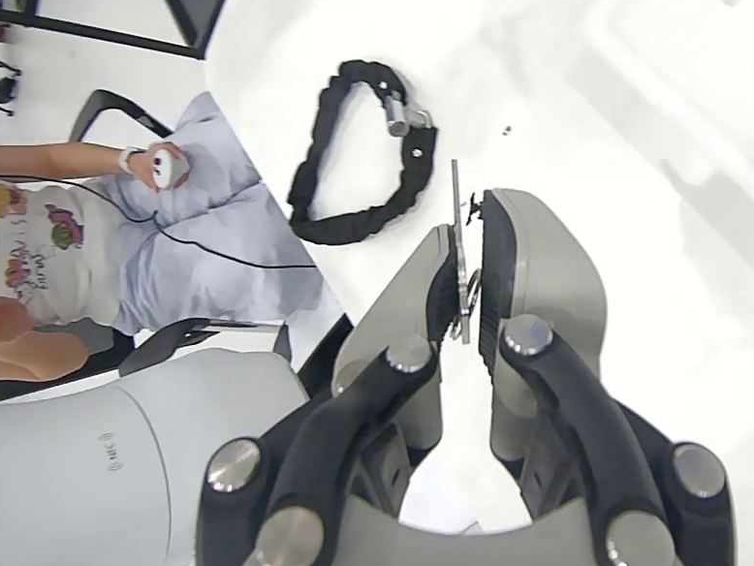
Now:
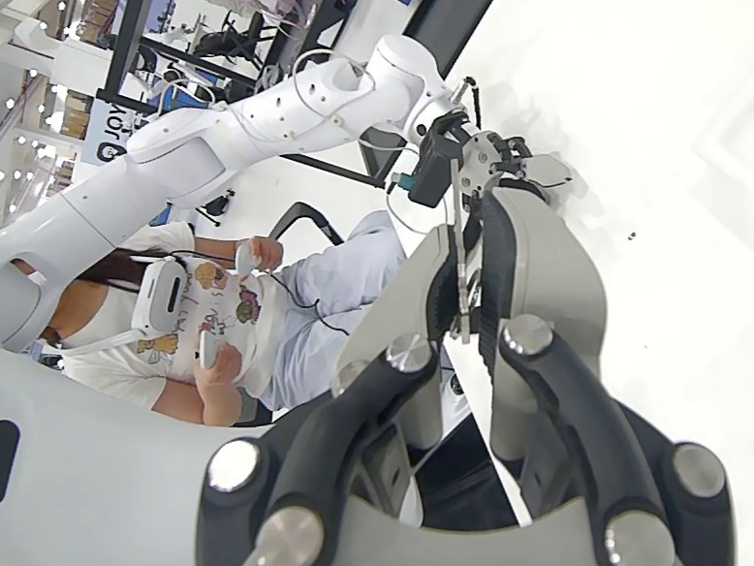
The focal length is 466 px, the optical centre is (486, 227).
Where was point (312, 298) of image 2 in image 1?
[148, 209]
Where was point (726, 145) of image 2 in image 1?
[611, 27]
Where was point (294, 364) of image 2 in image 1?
[143, 285]
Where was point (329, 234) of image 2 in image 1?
[149, 124]
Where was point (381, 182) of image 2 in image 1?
[202, 53]
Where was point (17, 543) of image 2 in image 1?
out of view
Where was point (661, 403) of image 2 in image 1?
hidden
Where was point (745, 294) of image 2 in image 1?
[627, 193]
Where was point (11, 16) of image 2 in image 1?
out of view
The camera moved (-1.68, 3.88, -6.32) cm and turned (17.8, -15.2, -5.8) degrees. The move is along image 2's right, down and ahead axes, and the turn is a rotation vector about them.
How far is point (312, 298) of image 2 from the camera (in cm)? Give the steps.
In image 1: (148, 209)
Lens distortion: too large to triangulate
Depth by eye ≈ 109.5 cm
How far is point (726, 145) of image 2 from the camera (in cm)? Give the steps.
In image 1: (611, 27)
Lens distortion: small
With the camera's turn undone = (611, 27) rotated by (-17.8, 15.2, 5.8) degrees = (755, 190)
Parallax in y = 190 - 145 = 45 px
Pixels from centre = 190 - 227 = -37 px
Depth = (focal length × move down - pixels from centre × move ahead) / parallax = (466 × 3.88 - (-37) × (-6.32)) / 45 = (1808.08 - 233.84) / 45 = 1574.24 / 45 = 35.0 cm
